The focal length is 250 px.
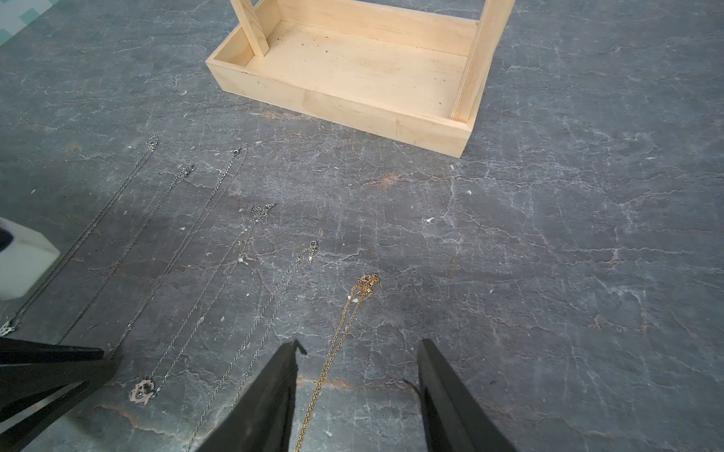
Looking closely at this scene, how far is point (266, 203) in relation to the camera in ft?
0.842

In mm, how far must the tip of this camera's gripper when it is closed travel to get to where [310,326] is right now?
121

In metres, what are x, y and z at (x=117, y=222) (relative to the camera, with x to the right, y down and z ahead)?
(-0.247, 0.003, 0.261)

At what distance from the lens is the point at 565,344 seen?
0.616 ft

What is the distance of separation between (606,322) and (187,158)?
1.371 feet

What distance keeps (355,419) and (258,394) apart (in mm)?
140

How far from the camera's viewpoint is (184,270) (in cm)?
23.4

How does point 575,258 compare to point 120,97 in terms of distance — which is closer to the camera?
point 575,258

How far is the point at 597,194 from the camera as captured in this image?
0.766 feet

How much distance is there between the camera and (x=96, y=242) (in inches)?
9.95

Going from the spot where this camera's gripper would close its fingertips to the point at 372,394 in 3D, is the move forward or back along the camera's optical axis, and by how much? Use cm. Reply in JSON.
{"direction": "forward", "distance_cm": 8.9}

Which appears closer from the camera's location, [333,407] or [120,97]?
[333,407]

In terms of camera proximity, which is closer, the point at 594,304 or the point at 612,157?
the point at 594,304

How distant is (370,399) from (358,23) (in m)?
0.397

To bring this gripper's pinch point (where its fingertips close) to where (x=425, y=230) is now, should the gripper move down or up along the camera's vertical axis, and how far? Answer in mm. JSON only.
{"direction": "up", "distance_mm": 41}

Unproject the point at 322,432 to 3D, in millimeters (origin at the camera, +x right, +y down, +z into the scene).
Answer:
(-24, 139, 177)

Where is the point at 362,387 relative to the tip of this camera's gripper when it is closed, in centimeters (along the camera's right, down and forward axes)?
(0.4, 6.5, 9.1)

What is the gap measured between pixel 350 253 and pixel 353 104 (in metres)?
0.147

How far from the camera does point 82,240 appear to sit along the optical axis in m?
0.255

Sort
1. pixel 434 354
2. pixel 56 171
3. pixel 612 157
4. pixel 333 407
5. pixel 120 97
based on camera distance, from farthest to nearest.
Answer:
1. pixel 120 97
2. pixel 56 171
3. pixel 612 157
4. pixel 333 407
5. pixel 434 354

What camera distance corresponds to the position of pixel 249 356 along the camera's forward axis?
0.657 ft

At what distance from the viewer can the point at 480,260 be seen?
8.56 inches

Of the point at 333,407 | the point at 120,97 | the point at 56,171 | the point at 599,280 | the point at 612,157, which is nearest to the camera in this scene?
the point at 333,407

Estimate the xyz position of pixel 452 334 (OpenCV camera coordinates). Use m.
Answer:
(0.074, 0.083, 0.196)

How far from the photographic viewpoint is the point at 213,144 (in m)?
0.294

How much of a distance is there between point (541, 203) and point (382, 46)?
26.4cm

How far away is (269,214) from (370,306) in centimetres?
12.8
